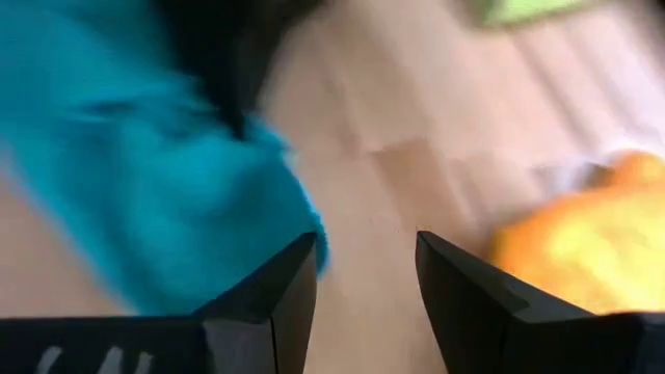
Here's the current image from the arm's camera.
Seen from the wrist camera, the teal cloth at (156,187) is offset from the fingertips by 10.0 centimetres left.
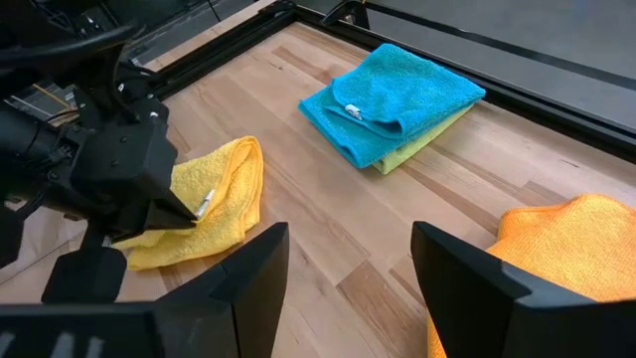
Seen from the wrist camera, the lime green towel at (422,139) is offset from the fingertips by 9.8 centimetres right.
